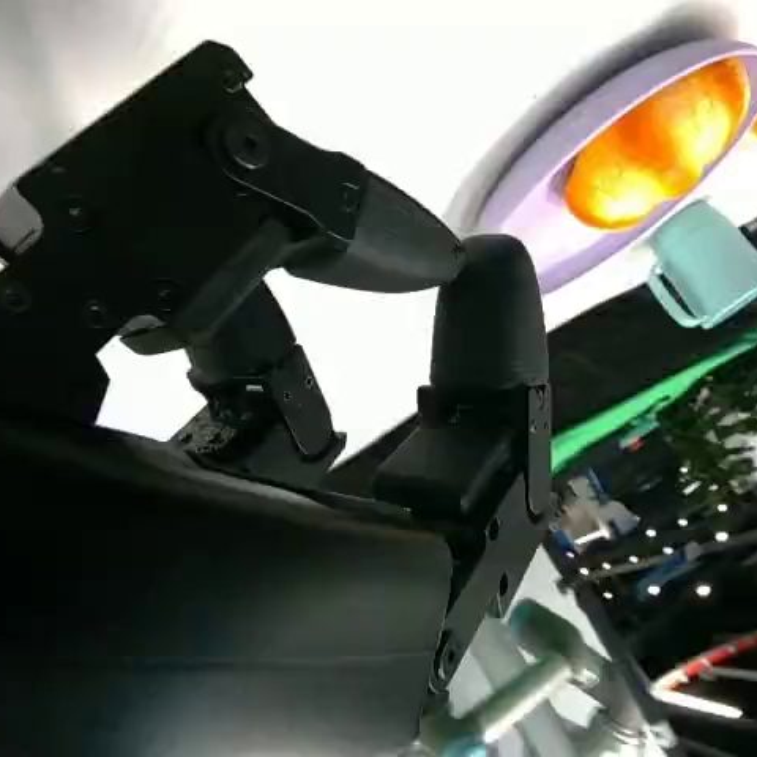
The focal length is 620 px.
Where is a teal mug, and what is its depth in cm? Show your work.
Location: (715, 268)
Opposite edges: (660, 305), (740, 233)
Apparent size = sqrt((740 - 660)^2 + (305 - 233)^2) = 108 px
Physical size ≈ 9.1 cm
Depth = focal length * physical size / apparent size = 620 * 9.1 / 108 = 52.2 cm
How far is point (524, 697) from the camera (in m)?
1.235
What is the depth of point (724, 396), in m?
4.057
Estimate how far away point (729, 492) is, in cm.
411.7
